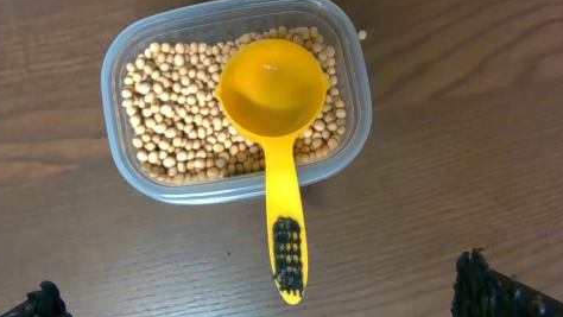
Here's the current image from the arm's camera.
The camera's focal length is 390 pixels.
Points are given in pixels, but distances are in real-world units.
Operator: Measure the straight-line distance from the spot at pixel (119,183) to the spot at pixel (560,238).
Robot: approximately 34.8 cm
Operator: Measure the straight-line distance from the spot at pixel (364,251) to the spot at pixel (274,118).
Robot: approximately 13.4 cm
Operator: Measure the straight-line distance from the spot at pixel (474,26) to the spot at pixel (179,126).
Robot: approximately 24.7 cm
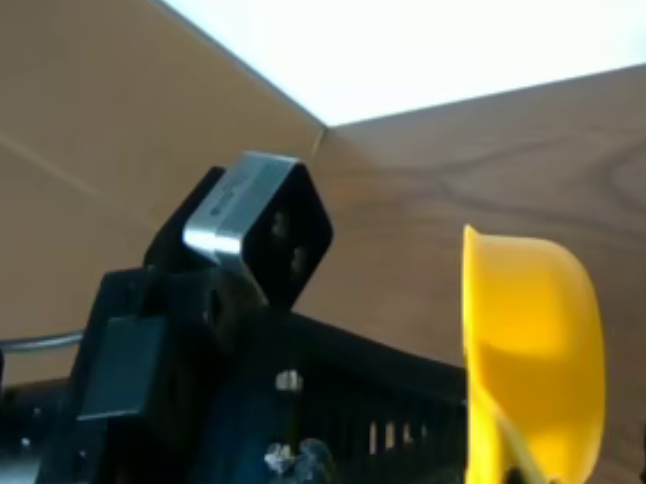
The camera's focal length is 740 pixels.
Operator: Measure the straight-line distance from the spot at pixel (361,204) to the spot at pixel (393,466).
Robot: approximately 59.8 cm
Operator: Measure the straight-line distance from the spot at pixel (409,359) to the spot at pixel (7,270).
Robot: approximately 72.6 cm
Operator: Measure the straight-line distance from the spot at pixel (85,231) to the spot at pixel (631,453).
Robot: approximately 66.6 cm
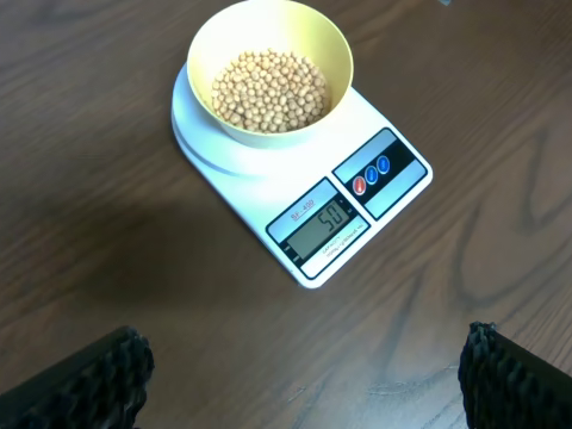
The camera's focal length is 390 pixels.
Operator: Measure the straight-line distance from the spot at pixel (389,273) to the spot at pixel (504,136).
Robot: approximately 18.3 cm
Operator: Measure the straight-line distance from the spot at pixel (199,196) to the spot at pixel (159,185).
Robot: approximately 3.7 cm
Operator: Measure the straight-line distance from the spot at pixel (427,383) to the spot at pixel (437,223).
Robot: approximately 13.1 cm
